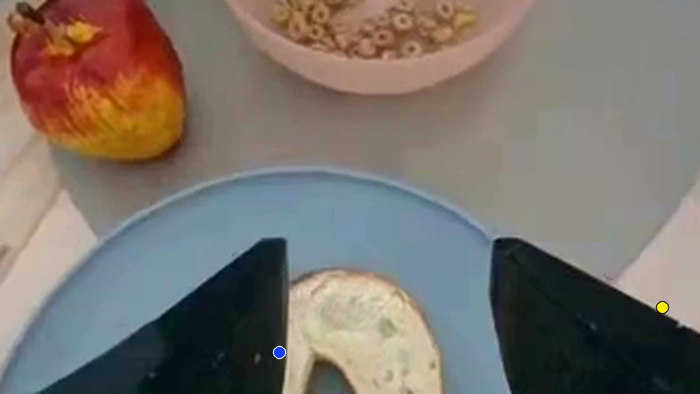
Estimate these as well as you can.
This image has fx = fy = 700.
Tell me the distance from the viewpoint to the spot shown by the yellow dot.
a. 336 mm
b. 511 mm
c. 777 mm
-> a. 336 mm
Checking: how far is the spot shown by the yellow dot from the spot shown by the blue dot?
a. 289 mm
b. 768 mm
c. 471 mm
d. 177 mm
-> a. 289 mm
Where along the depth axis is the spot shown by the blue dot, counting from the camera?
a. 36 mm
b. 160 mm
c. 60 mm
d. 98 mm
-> d. 98 mm
